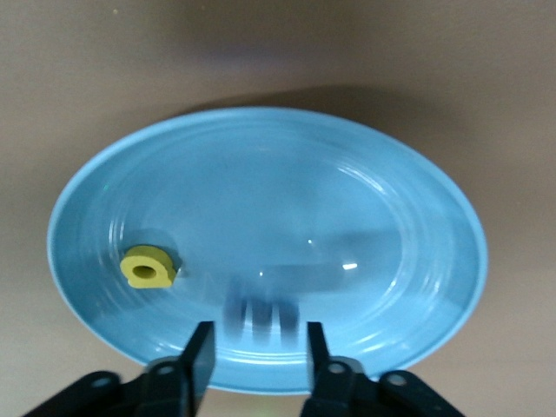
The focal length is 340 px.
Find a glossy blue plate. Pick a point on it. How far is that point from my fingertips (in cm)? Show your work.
Where the fingertips would meet: pixel (259, 339), depth ≈ 16.4 cm
Glossy blue plate: pixel (391, 218), depth ≈ 15.1 cm
Forward = object depth − fingertip depth = 15.1 − 16.4 = -1.3 cm
Right of the fingertips ≈ 6.0 cm
Down from the fingertips ≈ -5.9 cm
Distance = √(forward² + right² + down²) = √((-1.3)² + 6.0² + (-5.9)²) = 8.5 cm
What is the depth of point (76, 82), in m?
0.122
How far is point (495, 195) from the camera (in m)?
0.150
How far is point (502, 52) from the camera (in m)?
0.112
